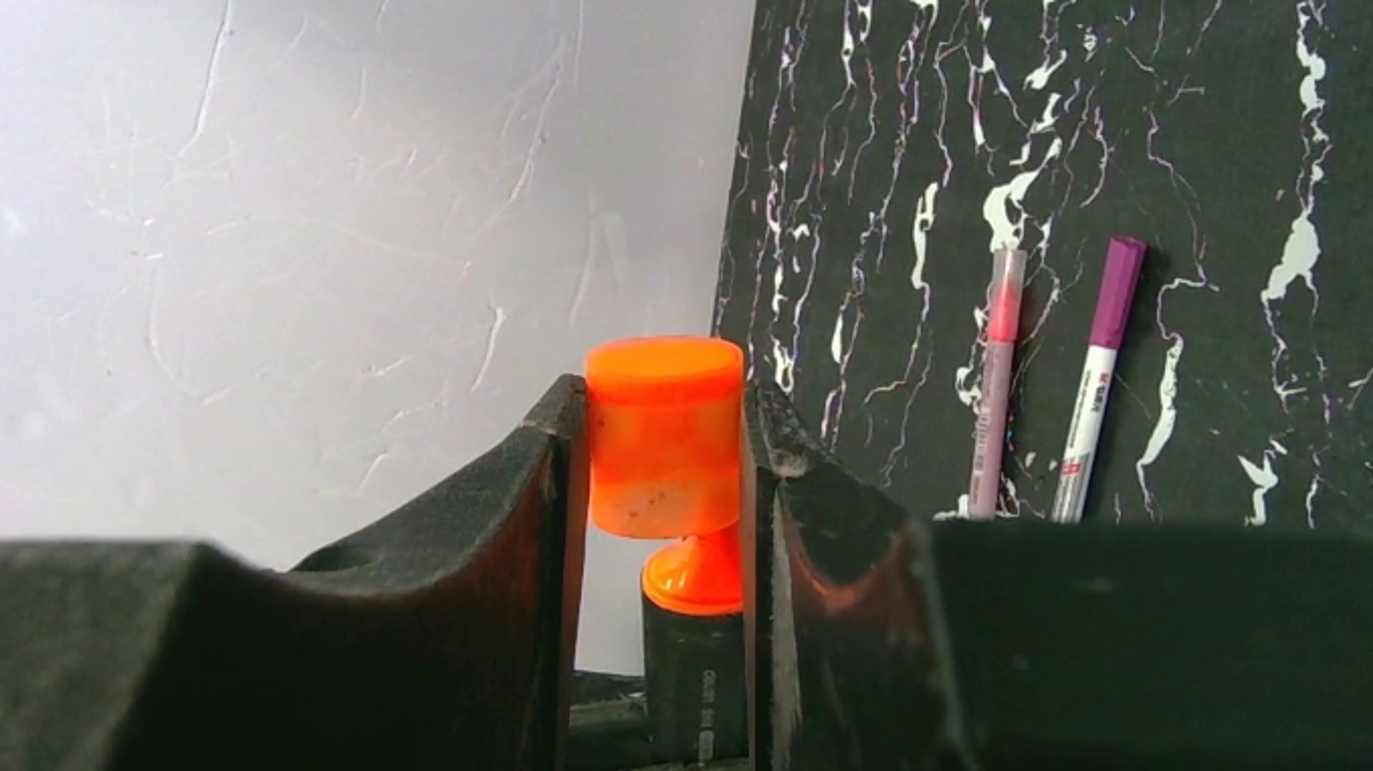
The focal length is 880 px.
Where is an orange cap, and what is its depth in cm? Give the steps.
Pixel: (661, 378)
Edges: (665, 338), (665, 537)
Apparent size = 537 - 338 = 199 px
True size ≈ 3.4 cm
Distance from the camera = focal length × true size / apparent size = 880 × 3.4 / 199 = 15.0 cm
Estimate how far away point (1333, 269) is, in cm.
26.6
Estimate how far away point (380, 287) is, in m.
0.556
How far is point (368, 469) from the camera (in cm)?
56.5
